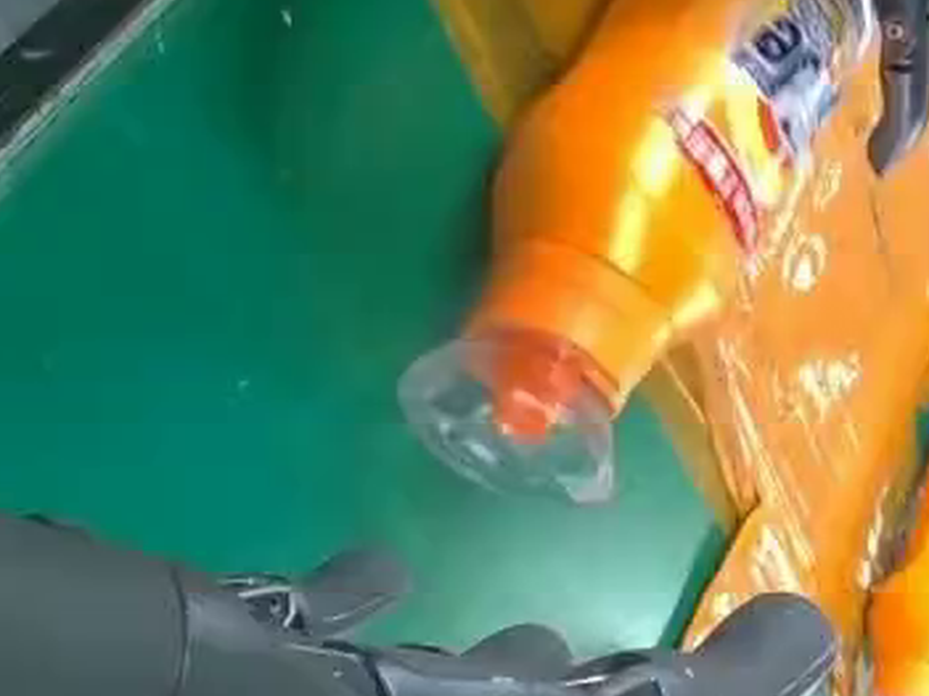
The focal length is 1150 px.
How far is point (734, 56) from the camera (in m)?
0.313
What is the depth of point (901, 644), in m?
0.611
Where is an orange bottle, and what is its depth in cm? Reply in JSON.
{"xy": [657, 152], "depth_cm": 29.7}
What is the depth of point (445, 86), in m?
0.313
